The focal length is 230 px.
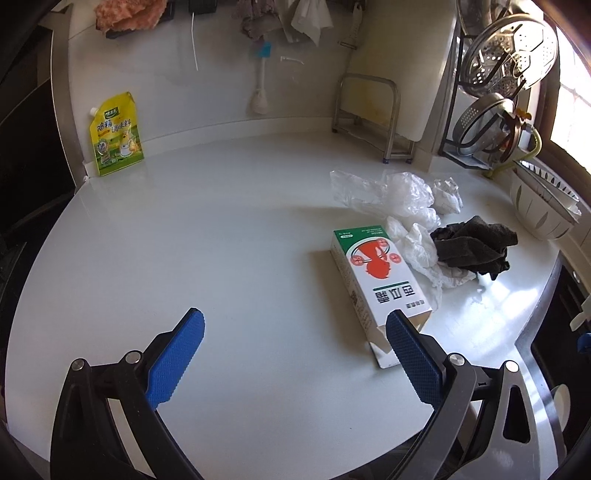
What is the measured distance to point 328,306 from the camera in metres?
0.173

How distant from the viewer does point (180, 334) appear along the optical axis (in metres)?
0.083

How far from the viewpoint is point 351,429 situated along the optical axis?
0.104 m

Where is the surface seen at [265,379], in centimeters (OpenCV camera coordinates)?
(-2.0, 8.7, 13.0)

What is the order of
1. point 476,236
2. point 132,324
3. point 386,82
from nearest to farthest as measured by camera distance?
point 132,324 < point 476,236 < point 386,82

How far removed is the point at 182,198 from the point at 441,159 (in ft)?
1.607

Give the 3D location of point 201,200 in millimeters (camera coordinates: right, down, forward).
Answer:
(-125, -62, 277)

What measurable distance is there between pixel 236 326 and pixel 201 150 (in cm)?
40.3

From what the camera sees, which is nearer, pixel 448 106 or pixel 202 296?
pixel 202 296

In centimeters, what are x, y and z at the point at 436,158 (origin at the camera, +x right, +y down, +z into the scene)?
(29.0, -18.2, 37.6)

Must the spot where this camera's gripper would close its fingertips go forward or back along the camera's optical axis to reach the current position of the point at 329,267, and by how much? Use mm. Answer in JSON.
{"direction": "forward", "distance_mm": 73}

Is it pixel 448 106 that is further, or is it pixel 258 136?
pixel 258 136

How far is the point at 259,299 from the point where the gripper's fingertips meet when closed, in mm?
54

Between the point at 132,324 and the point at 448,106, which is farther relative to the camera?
the point at 448,106

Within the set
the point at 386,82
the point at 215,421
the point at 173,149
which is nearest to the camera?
the point at 215,421

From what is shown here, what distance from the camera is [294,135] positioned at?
0.498 metres

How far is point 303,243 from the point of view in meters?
0.224

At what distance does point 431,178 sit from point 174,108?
22.09 inches

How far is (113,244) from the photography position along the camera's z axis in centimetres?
21.1

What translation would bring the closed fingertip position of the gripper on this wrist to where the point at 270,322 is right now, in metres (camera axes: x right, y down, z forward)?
(-0.018, 0.021, 0.031)

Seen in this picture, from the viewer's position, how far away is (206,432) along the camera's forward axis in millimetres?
97

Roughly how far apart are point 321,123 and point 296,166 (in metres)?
0.258

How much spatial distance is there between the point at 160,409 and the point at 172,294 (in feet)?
0.325

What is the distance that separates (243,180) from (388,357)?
0.288 metres

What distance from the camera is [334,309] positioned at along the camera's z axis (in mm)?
171

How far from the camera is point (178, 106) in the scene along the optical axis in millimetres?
380

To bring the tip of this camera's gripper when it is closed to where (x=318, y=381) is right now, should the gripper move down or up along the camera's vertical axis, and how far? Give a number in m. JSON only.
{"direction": "down", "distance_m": 0.054}
